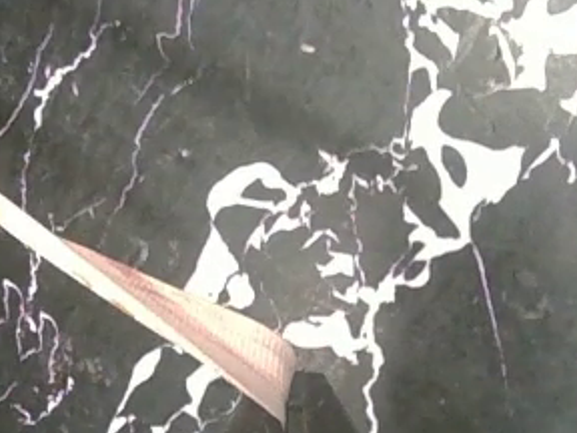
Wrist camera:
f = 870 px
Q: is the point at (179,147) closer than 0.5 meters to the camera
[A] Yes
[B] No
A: A
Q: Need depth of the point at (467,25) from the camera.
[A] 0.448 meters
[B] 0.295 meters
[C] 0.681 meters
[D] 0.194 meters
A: D
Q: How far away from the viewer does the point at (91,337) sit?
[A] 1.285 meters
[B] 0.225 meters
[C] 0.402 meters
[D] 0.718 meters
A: B
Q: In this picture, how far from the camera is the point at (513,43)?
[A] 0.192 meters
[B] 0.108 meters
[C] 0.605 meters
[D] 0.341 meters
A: A
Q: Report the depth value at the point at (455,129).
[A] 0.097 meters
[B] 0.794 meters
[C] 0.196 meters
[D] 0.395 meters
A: C
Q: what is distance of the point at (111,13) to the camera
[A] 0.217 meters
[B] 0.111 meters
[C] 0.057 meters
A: A
